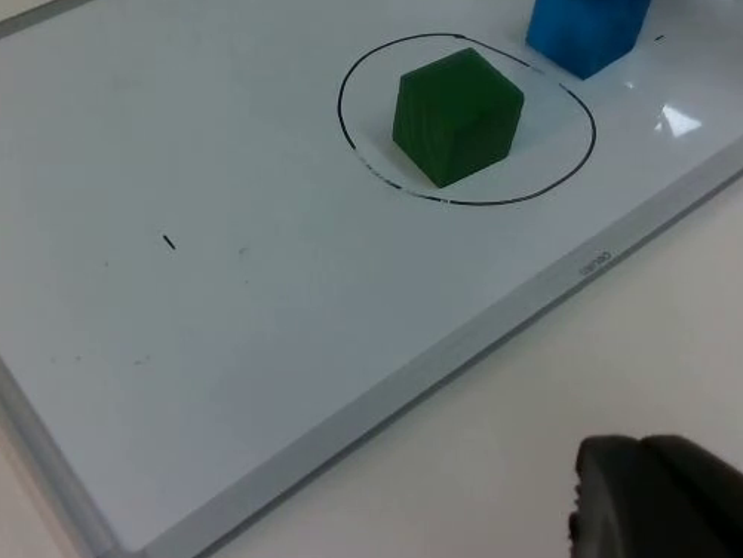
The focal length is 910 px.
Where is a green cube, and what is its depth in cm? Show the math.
Position in the image: (457, 106)
Opposite edges: (396, 143), (517, 88)
Size in pixels = √((517 - 396)² + (143 - 88)²) = 133 px
Real size ≈ 7.3 cm
Distance from the camera = focal length × real size / size in pixels = 910 × 7.3 / 133 = 49.9 cm
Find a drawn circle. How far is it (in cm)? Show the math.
Position in the image: (556, 140)
Opposite edges: (345, 78), (579, 172)
Size in pixels = √((579 - 345)² + (172 - 78)²) = 252 px
Real size ≈ 15.6 cm
Distance from the camera = focal length × real size / size in pixels = 910 × 15.6 / 252 = 56.3 cm
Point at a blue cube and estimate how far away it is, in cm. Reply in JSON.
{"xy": [592, 5], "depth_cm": 54.9}
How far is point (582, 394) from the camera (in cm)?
43.6
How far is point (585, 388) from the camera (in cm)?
43.8
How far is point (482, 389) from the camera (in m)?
0.438
